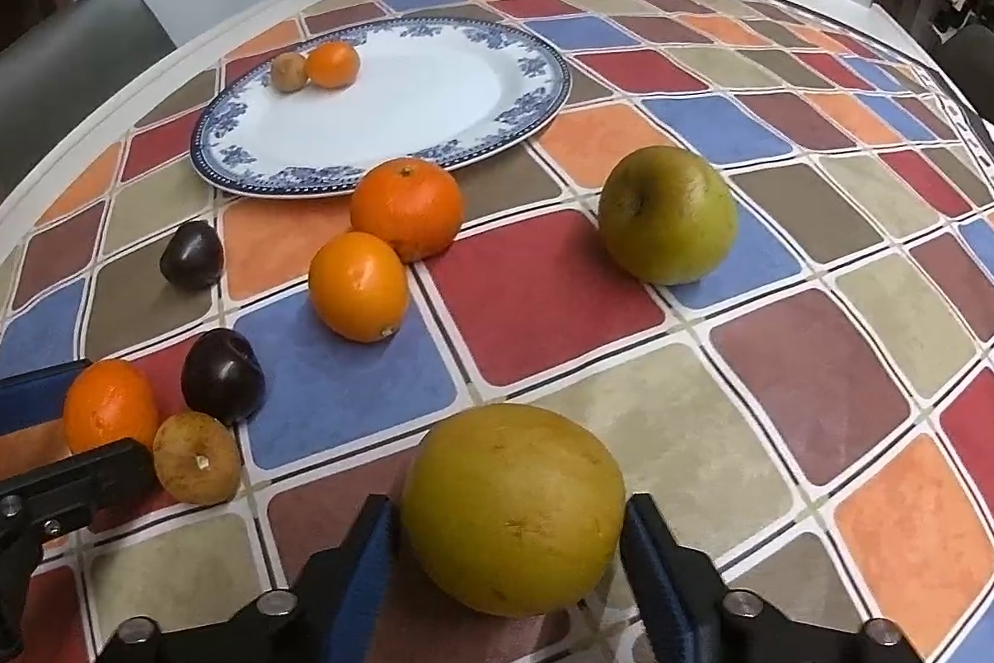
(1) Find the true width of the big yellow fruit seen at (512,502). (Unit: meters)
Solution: 0.045
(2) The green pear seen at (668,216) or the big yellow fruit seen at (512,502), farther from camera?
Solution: green pear
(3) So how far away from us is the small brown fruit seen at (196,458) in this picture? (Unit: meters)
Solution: 0.119
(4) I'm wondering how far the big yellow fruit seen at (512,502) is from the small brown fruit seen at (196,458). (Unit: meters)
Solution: 0.091
